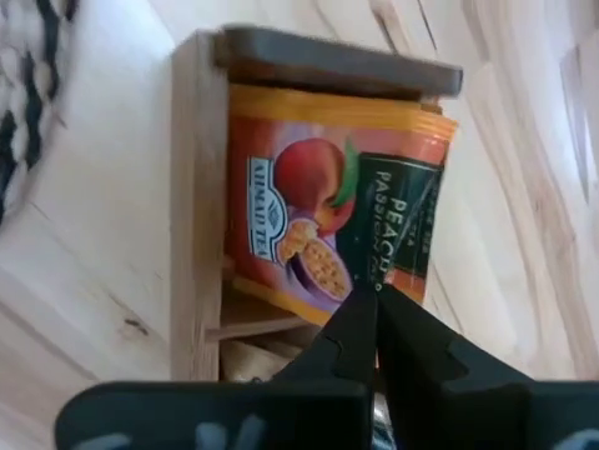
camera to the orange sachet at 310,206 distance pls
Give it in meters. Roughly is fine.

0.11 meters

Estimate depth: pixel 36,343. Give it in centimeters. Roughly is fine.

15 centimeters

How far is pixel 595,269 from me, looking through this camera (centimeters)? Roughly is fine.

29 centimeters

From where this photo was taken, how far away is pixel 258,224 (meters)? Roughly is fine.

0.12 meters

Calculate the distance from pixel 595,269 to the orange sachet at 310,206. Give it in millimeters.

281 millimeters

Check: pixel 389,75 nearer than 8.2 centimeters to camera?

no

